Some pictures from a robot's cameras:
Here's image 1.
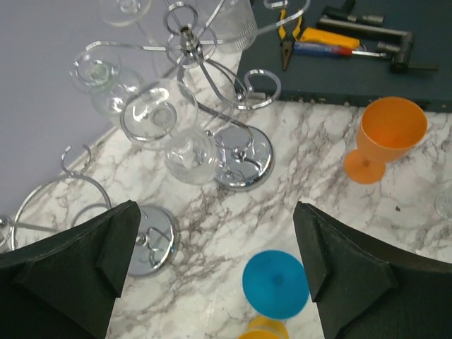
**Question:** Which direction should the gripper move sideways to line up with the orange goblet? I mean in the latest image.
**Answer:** right

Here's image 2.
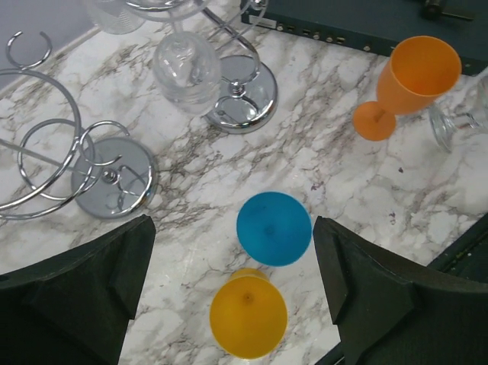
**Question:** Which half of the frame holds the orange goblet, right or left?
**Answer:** right

